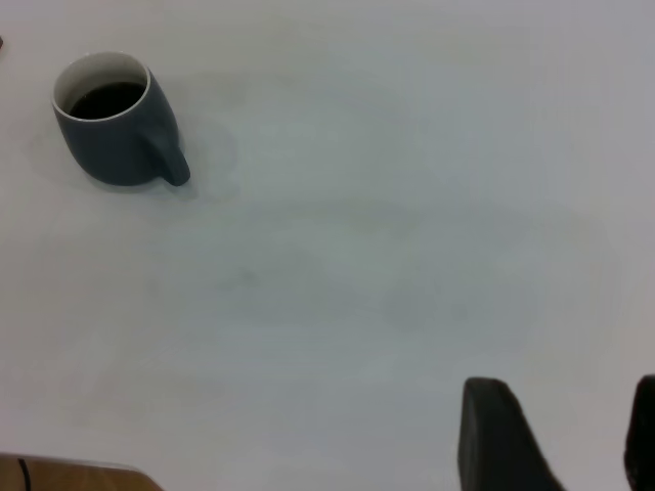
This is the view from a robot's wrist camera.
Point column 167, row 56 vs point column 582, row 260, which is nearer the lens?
point column 582, row 260
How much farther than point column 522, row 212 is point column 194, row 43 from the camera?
10.4 cm
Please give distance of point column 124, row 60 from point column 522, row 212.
37.0 cm
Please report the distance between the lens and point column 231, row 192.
57.4 cm
